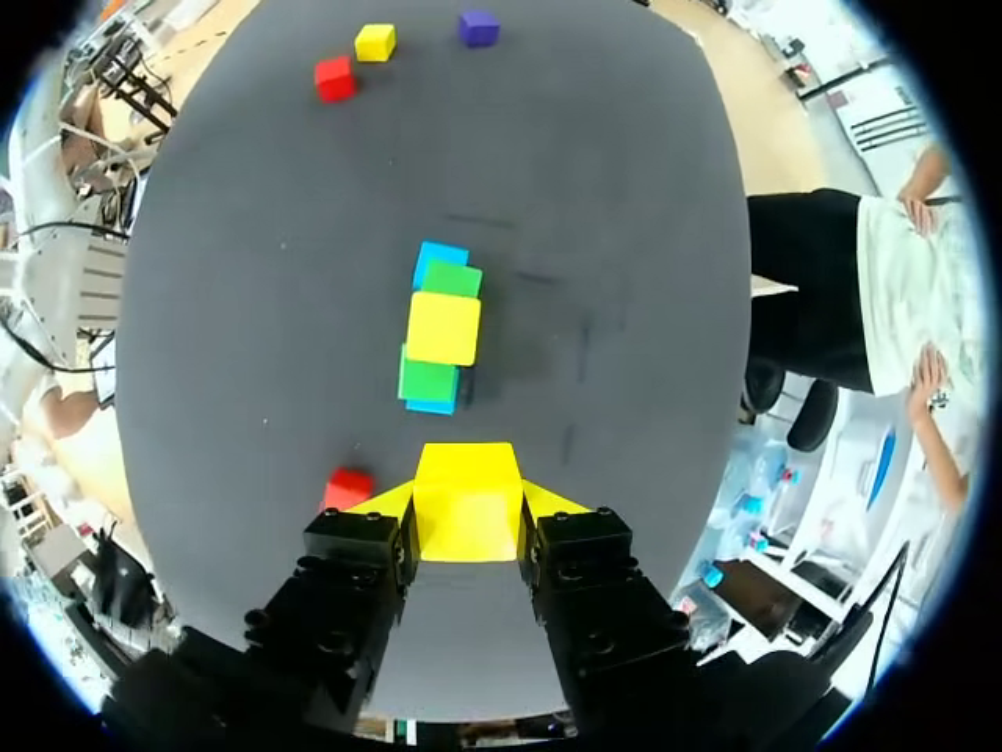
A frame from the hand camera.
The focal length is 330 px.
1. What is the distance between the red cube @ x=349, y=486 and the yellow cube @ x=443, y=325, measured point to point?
14.3 centimetres
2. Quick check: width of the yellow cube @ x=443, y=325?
3.0 centimetres
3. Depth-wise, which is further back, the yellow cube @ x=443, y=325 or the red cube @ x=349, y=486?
the red cube
